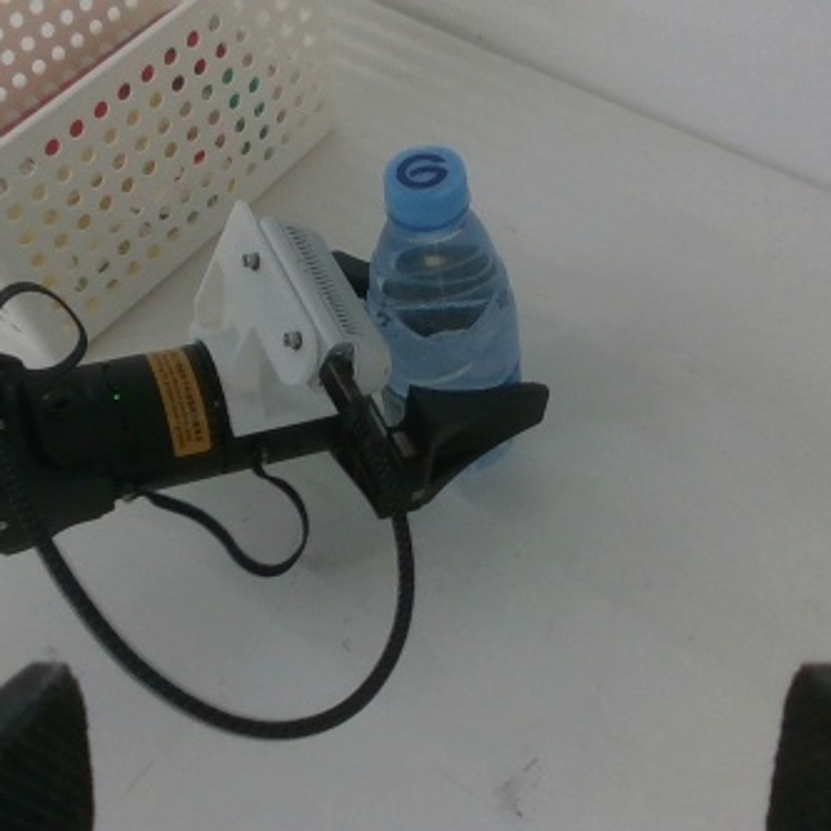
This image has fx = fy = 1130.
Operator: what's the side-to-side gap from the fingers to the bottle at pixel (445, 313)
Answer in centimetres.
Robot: right by 2.3
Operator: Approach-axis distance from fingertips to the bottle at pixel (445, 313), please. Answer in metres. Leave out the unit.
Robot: 0.335
